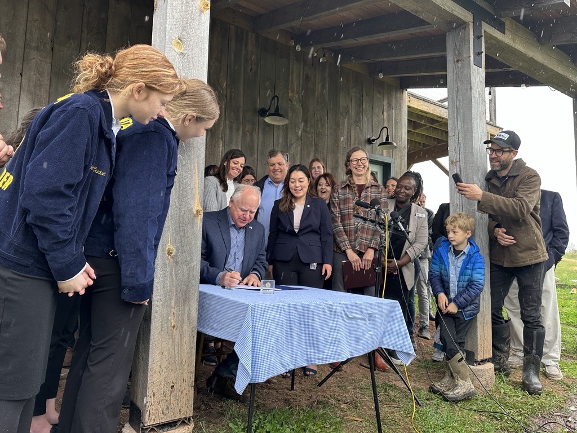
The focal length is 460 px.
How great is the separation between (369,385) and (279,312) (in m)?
1.87

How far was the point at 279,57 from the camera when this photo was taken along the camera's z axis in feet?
20.7

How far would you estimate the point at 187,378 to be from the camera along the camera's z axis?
8.18ft

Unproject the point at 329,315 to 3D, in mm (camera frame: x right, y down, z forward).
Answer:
(226, 539, 2529)

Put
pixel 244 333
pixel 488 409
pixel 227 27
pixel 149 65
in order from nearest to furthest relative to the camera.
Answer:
pixel 149 65, pixel 244 333, pixel 488 409, pixel 227 27

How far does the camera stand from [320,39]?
6133 mm

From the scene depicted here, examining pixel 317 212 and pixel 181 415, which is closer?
pixel 181 415

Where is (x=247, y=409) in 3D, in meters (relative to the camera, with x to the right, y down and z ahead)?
(-0.27, 1.27, 3.06)

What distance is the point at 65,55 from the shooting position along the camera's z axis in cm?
458

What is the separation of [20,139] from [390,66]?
5.77 metres

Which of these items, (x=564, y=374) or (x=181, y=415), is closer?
(x=181, y=415)

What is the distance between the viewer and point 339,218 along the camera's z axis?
441cm

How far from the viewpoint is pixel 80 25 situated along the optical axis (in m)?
4.65

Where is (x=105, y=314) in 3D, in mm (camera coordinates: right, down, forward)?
(-755, 405, 1912)

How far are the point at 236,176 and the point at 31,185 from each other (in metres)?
3.08

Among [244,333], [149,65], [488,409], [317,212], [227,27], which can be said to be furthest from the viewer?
[227,27]

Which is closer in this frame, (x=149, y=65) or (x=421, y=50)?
(x=149, y=65)

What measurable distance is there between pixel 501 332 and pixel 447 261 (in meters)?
0.98

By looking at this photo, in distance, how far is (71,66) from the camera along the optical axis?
4508 millimetres

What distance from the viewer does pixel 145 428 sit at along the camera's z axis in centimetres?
234

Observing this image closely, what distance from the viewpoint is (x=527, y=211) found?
3.85m

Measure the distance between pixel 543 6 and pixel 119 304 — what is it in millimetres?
4427

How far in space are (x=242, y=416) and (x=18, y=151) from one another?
6.86 ft
